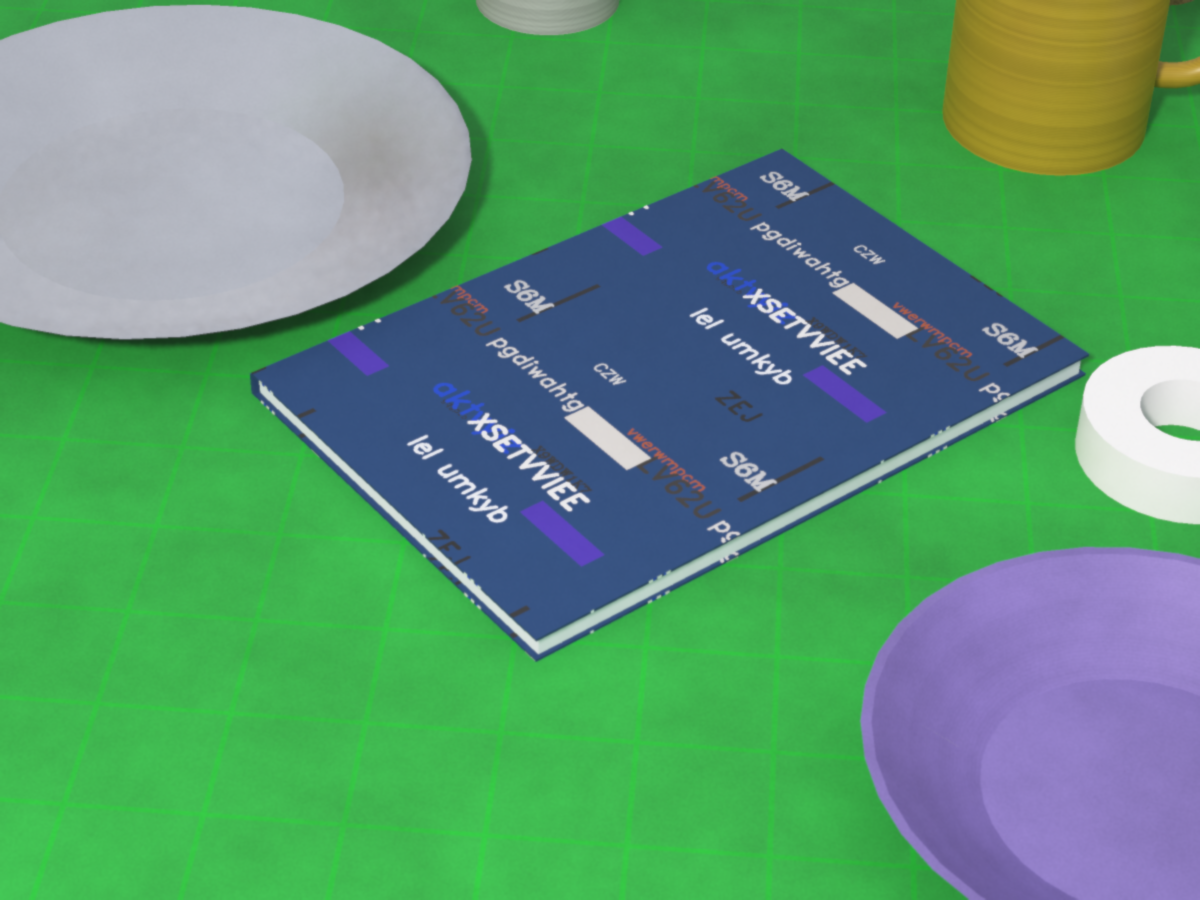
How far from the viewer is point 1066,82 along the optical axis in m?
0.909

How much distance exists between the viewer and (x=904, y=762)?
0.675 metres

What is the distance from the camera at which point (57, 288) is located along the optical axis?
85.8 centimetres

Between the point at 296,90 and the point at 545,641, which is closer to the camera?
the point at 545,641

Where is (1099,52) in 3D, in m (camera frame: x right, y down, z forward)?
(0.182, -0.145, 0.902)

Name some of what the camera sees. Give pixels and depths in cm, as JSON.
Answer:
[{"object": "book", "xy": [661, 394], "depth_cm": 81.2}]

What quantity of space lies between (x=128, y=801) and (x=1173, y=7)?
1.917 feet

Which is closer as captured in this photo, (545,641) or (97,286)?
(545,641)

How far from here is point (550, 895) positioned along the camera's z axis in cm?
66.0

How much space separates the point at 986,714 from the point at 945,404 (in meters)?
0.138

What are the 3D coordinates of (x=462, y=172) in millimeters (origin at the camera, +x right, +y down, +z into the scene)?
(-49, -100, 888)

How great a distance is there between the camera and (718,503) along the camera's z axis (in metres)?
0.770

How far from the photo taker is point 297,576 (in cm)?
75.5

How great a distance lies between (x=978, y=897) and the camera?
63.0cm

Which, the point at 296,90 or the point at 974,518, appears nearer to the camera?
the point at 974,518

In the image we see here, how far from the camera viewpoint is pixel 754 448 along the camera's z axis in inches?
31.16

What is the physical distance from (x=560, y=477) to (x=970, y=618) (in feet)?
0.460

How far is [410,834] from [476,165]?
0.334m
